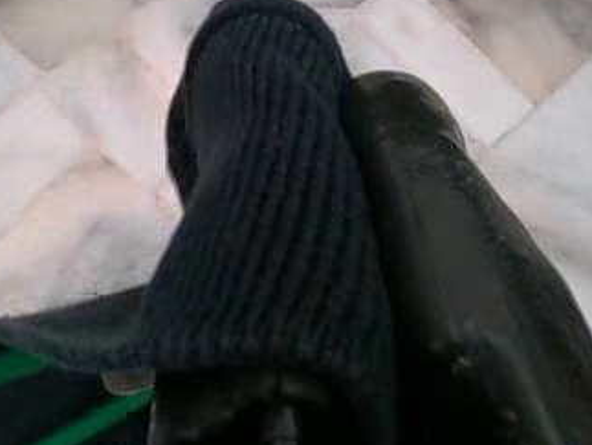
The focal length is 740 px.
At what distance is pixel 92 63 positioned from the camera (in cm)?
107.7

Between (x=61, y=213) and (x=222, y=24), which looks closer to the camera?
(x=222, y=24)

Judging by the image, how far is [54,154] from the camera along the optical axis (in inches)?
39.62

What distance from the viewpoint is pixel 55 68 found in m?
1.066

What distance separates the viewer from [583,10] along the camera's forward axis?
119.6 centimetres

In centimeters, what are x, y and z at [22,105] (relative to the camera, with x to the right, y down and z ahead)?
(-40.0, -17.1, 103.3)

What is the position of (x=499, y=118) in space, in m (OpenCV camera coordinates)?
(0.292, -0.153, 1.090)

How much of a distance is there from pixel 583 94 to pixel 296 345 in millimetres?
1140

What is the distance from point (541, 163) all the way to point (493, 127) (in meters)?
0.082

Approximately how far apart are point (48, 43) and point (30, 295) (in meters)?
0.405

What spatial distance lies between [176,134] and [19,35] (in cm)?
109.9

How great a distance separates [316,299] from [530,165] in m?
1.028

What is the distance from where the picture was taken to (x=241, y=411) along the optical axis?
0.081m

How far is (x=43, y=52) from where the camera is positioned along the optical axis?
1077 mm

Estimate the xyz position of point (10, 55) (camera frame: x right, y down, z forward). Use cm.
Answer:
(-43.7, -25.4, 106.8)

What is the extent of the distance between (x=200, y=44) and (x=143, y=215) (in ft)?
2.971

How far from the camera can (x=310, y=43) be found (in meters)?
0.086

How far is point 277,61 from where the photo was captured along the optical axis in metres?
0.079

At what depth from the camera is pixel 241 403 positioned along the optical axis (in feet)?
0.267
